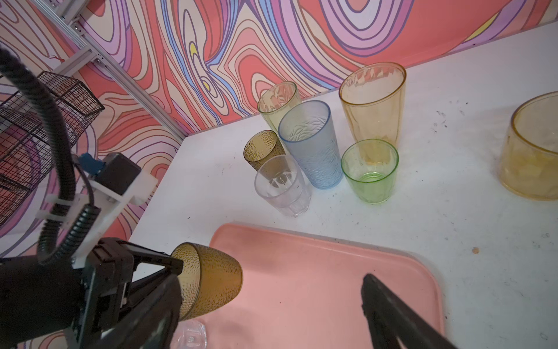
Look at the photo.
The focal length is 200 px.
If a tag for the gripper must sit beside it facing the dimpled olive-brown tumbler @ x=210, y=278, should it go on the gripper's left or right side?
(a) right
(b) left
b
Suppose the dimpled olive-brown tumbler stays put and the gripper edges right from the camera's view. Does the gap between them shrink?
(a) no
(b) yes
a
